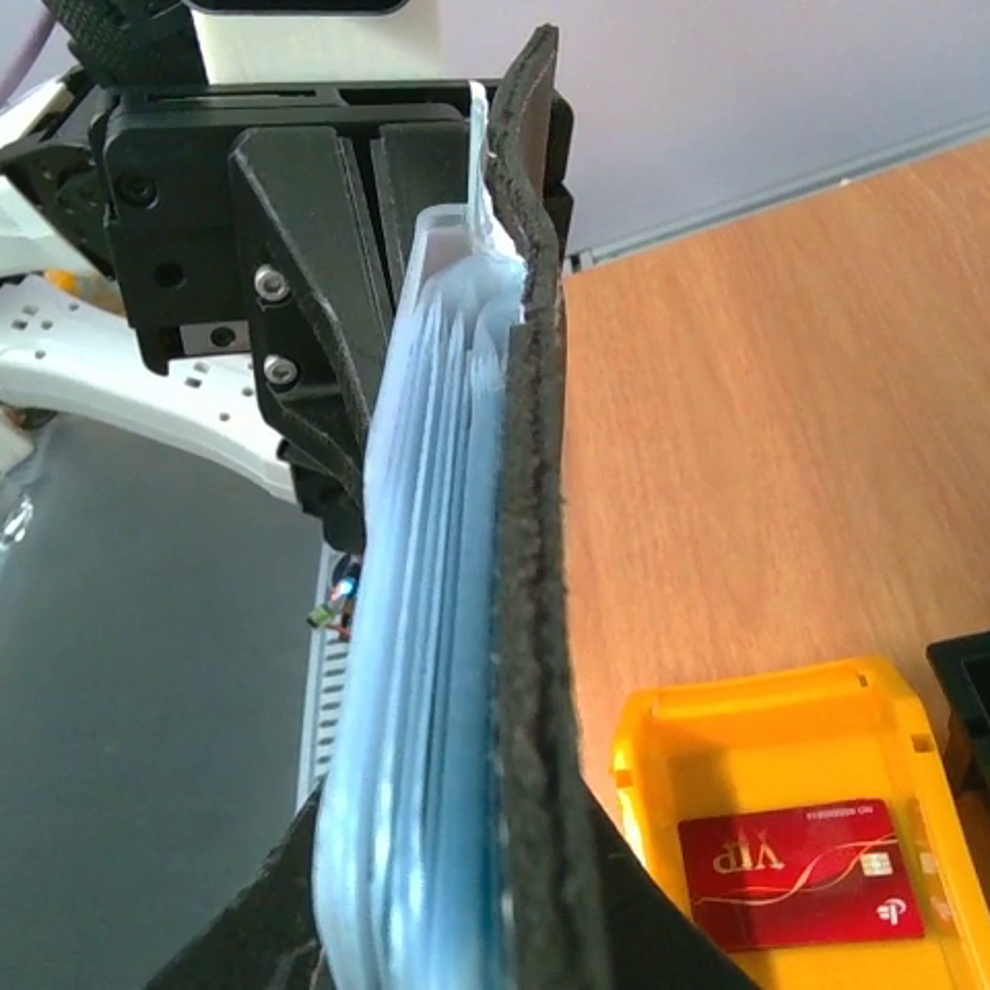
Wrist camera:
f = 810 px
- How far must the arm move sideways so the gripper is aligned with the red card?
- Right by 15.6 cm.
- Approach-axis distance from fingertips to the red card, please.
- About 17.0 cm.
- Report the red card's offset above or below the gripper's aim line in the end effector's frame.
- Down by 22.9 cm.
